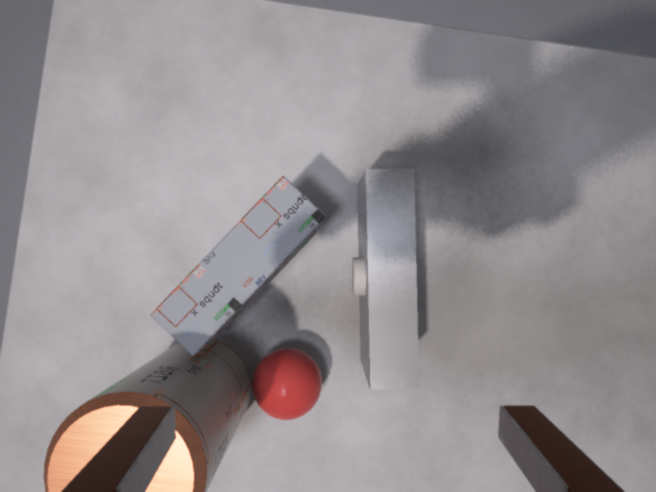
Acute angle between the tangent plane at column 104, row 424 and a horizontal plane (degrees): 0 deg
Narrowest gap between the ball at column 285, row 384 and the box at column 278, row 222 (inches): 1.2 in
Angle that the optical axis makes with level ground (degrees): 89 deg
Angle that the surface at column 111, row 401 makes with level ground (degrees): 44 deg
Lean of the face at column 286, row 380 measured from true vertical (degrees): 70 deg
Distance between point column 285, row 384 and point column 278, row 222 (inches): 3.8 in
